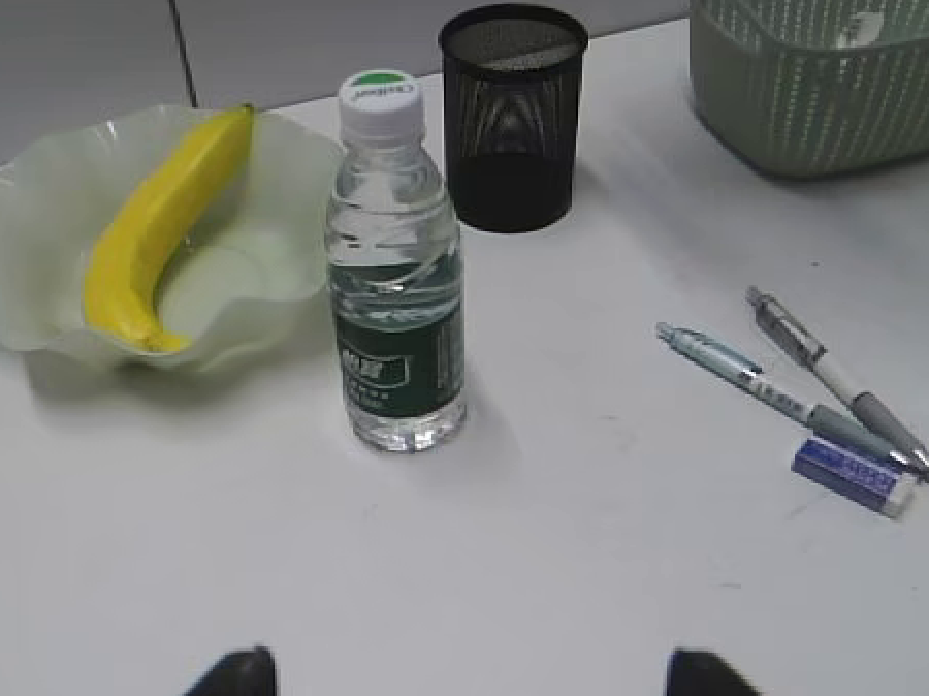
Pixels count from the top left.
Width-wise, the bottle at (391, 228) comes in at 5.4 centimetres.
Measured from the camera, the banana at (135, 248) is 54.2 centimetres away.
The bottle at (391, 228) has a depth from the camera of 39.7 centimetres.
